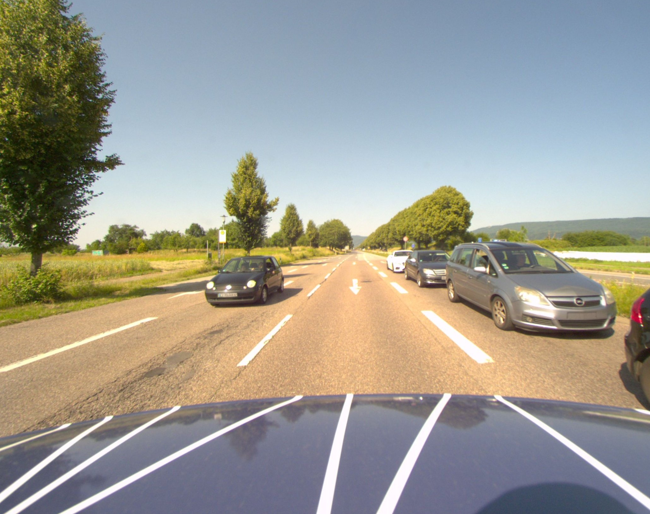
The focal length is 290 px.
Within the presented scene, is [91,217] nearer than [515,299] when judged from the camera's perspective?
No

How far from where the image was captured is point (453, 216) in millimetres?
61717

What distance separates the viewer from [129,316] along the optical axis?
8.61 m

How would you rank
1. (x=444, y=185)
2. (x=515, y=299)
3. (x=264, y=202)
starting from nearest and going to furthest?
(x=515, y=299) < (x=264, y=202) < (x=444, y=185)

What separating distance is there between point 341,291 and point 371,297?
86.8 inches

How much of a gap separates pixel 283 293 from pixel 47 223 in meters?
7.94

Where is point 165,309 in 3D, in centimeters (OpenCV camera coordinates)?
(-473, 159, 929)

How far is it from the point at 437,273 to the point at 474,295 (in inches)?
174

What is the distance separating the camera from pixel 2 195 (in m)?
9.78

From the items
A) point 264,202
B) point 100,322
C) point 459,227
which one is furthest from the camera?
point 459,227

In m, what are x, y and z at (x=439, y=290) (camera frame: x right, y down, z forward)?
(4.44, 1.26, 10.64)

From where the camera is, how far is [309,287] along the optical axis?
13.1 meters

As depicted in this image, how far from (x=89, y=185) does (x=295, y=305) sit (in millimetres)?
8909

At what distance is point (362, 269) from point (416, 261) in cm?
1110

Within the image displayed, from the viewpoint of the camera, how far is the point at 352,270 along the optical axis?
22.0 meters

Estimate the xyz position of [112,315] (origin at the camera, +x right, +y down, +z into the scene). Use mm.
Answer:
(-5884, 1639, 8771)

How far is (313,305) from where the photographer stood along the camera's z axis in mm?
8821

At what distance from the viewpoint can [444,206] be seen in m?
64.7

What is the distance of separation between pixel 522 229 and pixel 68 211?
79.9 meters

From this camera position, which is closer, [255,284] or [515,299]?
[515,299]

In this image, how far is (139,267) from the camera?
22.9 meters

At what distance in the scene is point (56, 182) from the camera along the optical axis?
10.1 metres
